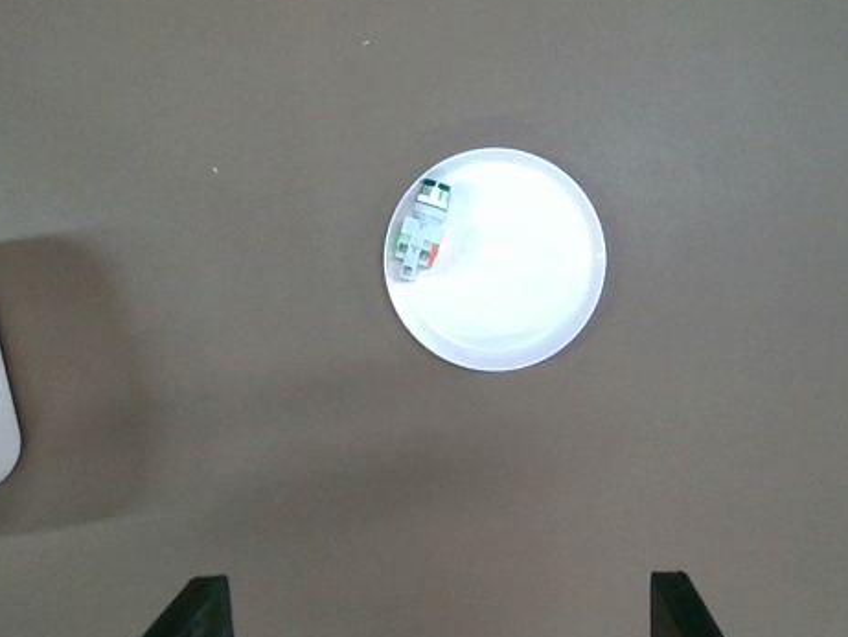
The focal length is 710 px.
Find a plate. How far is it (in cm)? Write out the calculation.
Location: (510, 289)
Opposite edges: (417, 338), (573, 182)
Size in the image = sqrt((573 - 417)^2 + (338 - 182)^2) = 221 px
Actual size ≈ 18.5 cm
Depth = focal length * actual size / size in the image = 710 * 18.5 / 221 = 59.4 cm
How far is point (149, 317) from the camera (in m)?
0.617
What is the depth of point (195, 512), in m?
0.633
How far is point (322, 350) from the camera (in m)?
0.618
